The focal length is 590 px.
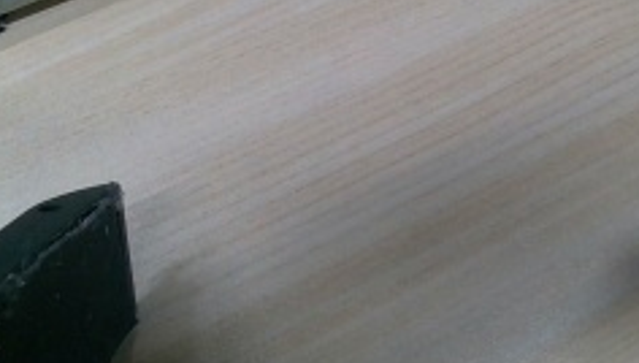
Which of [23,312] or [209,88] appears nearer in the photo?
[23,312]

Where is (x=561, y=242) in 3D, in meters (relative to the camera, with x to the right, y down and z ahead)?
(0.042, 0.011, 0.100)

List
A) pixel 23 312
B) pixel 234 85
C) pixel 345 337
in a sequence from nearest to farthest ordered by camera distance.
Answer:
1. pixel 23 312
2. pixel 345 337
3. pixel 234 85

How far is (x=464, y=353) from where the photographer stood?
9.3cm

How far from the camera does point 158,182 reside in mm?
111

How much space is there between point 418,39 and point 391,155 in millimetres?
28

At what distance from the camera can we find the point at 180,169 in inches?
4.39

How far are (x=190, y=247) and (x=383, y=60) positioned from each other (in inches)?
2.06

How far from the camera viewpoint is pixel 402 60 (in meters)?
0.12

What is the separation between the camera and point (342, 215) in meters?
0.10

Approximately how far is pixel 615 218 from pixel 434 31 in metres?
0.05

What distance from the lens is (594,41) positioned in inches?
4.61

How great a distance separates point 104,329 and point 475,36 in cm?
8.8

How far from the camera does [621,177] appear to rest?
104mm

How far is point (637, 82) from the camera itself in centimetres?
11.2

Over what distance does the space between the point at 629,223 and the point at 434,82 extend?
45 millimetres

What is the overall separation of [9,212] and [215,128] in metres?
0.04

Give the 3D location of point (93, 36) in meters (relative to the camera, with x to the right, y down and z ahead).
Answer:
(-0.047, -0.030, 0.126)

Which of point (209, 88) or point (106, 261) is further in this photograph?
point (209, 88)

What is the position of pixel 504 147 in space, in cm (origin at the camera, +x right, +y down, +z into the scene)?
(3.5, -0.6, 10.9)

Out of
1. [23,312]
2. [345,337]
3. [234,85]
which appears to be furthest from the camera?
[234,85]

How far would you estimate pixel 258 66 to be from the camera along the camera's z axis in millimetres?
120
